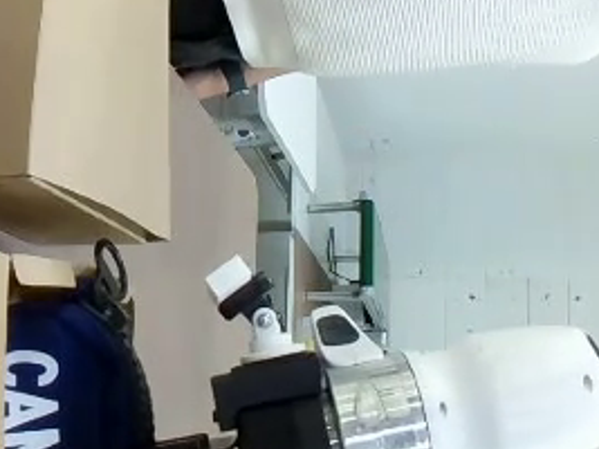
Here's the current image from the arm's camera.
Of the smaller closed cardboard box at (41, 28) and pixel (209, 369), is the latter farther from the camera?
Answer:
yes
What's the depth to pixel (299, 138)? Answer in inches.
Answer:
The camera is 69.6in from pixel (299, 138).
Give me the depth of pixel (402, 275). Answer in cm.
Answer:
It's 363.2cm away.
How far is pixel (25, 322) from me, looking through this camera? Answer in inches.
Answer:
Its depth is about 17.6in.
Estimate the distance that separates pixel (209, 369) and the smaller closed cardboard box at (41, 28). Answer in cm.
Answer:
Best guess: 66.7cm.
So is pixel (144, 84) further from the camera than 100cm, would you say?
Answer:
no
